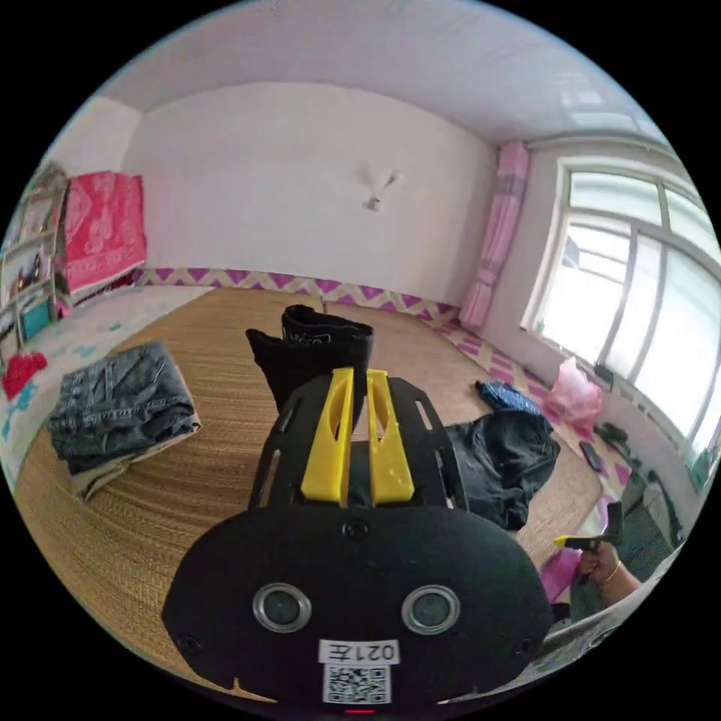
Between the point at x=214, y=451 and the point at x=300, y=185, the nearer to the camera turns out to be the point at x=214, y=451.
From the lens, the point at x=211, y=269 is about 2.21 meters away.
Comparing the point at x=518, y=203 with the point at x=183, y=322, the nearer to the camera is the point at x=183, y=322.
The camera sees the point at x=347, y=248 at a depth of 2.46 meters.
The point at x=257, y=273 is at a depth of 2.39 meters.
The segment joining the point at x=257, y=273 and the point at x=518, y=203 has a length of 3.66 meters.
